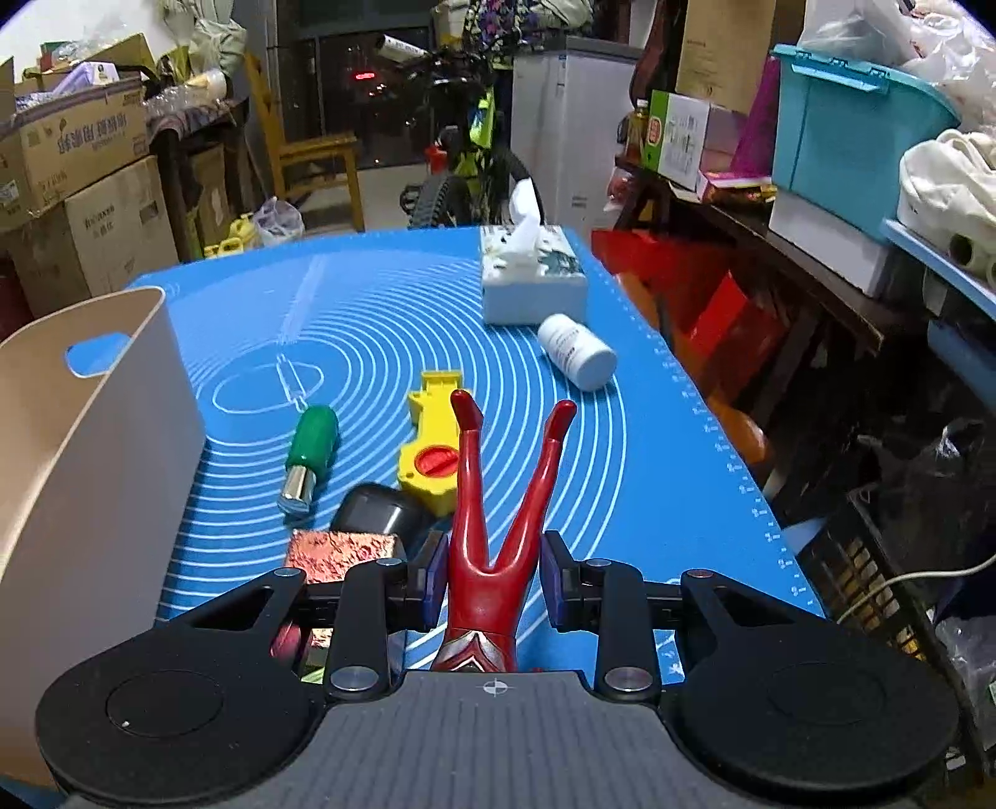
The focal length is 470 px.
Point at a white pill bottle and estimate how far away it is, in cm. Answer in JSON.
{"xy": [586, 361], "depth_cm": 32.1}
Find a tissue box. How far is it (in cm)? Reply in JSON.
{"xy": [516, 299], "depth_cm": 38.9}
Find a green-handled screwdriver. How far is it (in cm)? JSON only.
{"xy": [316, 434], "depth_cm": 27.6}
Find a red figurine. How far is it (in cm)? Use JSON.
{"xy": [485, 593], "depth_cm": 11.6}
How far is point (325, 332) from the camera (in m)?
0.401
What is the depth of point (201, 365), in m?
0.368
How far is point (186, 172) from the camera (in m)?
1.006
